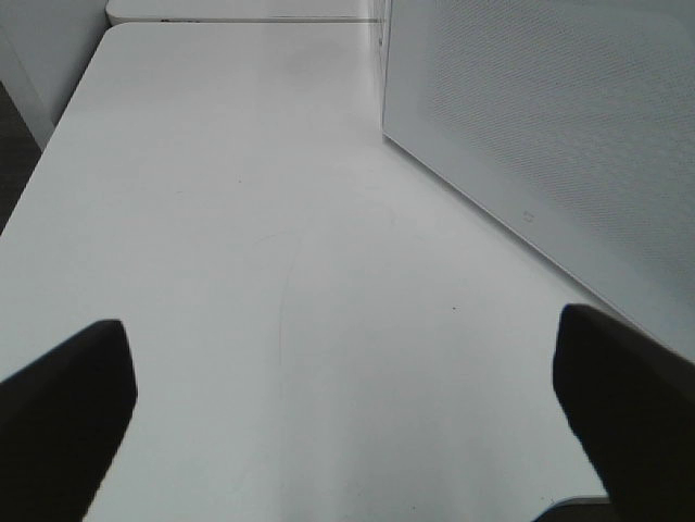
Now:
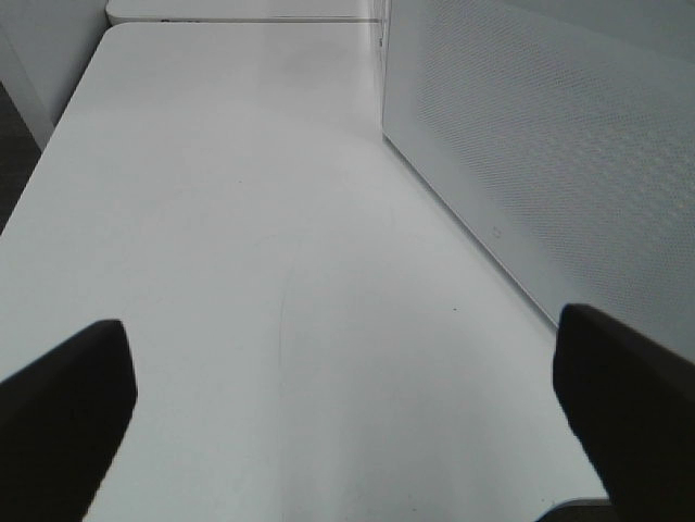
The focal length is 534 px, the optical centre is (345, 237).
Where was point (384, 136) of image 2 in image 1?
[386, 137]
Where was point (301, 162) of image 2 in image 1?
[301, 162]
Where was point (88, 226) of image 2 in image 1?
[88, 226]
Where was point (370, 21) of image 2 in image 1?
[370, 21]
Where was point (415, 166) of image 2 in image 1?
[415, 166]
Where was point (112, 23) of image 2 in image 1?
[112, 23]
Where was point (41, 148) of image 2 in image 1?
[41, 148]
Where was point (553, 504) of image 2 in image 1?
[552, 502]
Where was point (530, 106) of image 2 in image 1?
[530, 105]
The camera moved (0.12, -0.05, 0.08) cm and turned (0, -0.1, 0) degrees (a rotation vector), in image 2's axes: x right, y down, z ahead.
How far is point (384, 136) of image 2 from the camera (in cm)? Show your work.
Match in image 1: (386, 137)
Lens distortion: small
Corrected for the turn = (386, 137) rotated by (0, 0.1, 0) degrees = (387, 137)
Parallax in x = 387 - 384 = 3 px, too small to triangulate
Estimated depth ≈ 55.6 cm
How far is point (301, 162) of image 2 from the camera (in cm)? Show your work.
Match in image 1: (301, 162)
Lens distortion: small
Corrected for the turn = (301, 162) rotated by (0, 0.1, 0) degrees = (302, 162)
Parallax in x = 302 - 301 = 1 px, too small to triangulate
Estimated depth ≈ 53.1 cm
